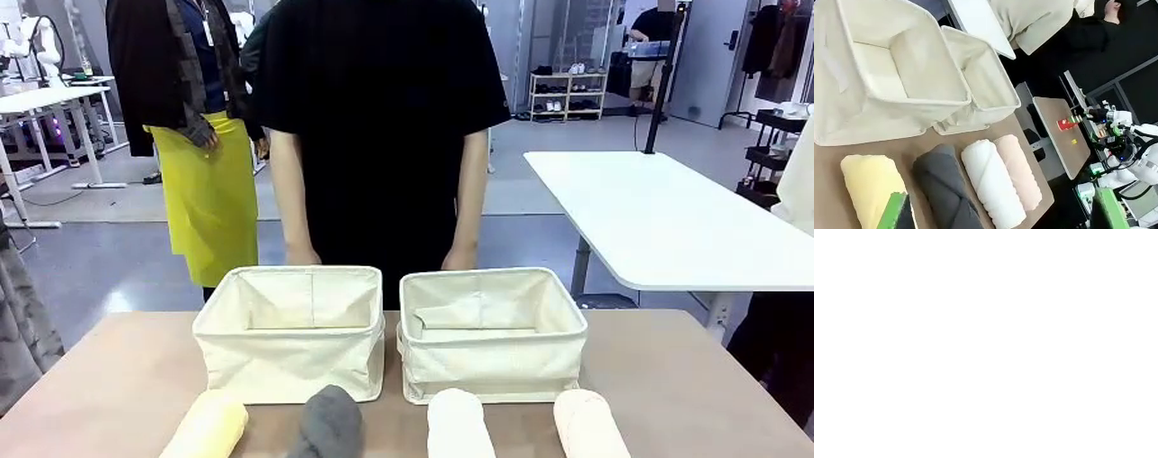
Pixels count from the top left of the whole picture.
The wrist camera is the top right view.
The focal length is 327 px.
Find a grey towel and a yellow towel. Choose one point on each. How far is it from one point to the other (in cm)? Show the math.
Grey towel: at (952, 202), depth: about 52.3 cm
Yellow towel: at (874, 185), depth: about 39.8 cm
Difference across the image: about 10.2 cm
Depth difference = 52.3 - 39.8 = 12.5 cm
Total distance = sqrt(difference across the image^2 + depth difference^2) = sqrt(10.2^2 + 12.5^2) = 16.1 cm
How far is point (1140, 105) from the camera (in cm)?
422.3
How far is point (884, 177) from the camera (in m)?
0.411
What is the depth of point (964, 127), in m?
0.765
